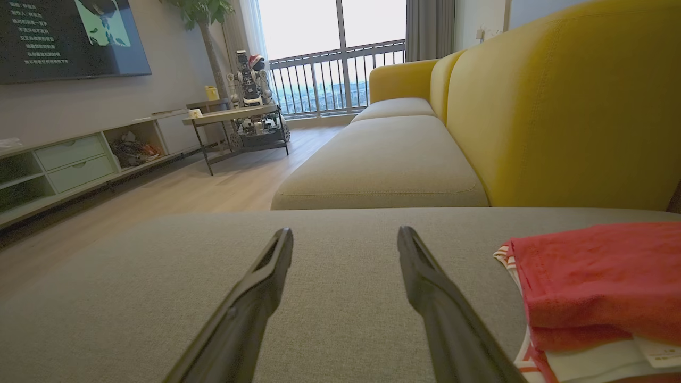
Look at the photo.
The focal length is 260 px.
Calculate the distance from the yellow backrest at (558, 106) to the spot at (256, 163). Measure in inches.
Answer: 84.4 in.
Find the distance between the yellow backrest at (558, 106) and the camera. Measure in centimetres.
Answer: 43.7 cm.
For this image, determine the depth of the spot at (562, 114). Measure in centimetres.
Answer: 43.8 cm.
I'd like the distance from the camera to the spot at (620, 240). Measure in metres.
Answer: 0.215 m.
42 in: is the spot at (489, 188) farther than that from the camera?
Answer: No.
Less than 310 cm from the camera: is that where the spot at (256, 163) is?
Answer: Yes.
